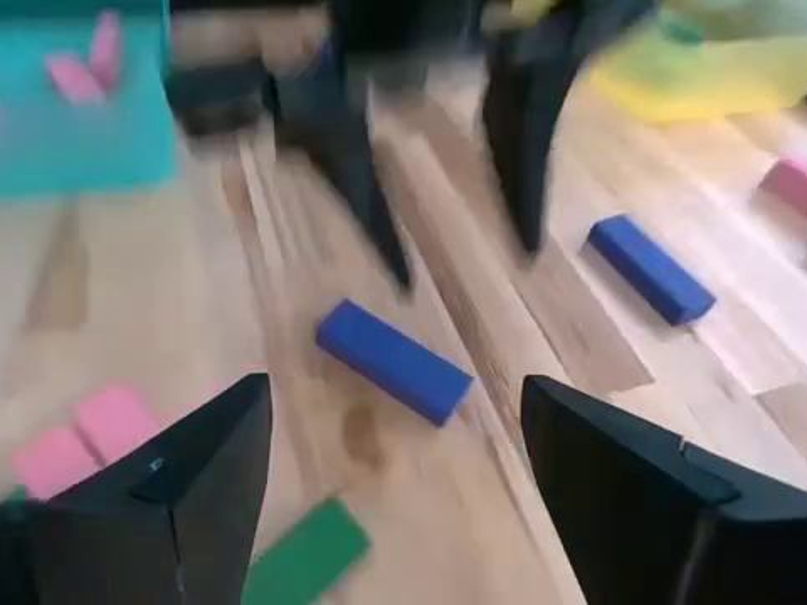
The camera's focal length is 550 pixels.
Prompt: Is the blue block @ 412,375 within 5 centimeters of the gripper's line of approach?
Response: no

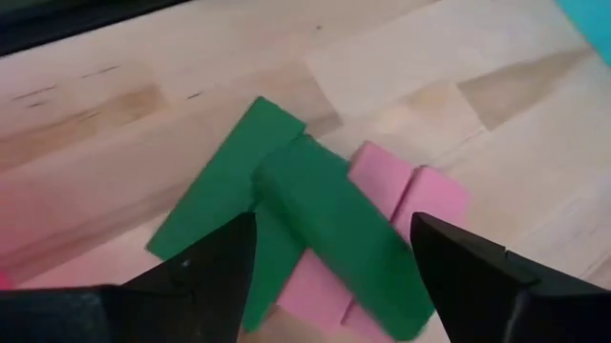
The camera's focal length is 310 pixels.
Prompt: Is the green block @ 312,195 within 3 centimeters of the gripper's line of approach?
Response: yes

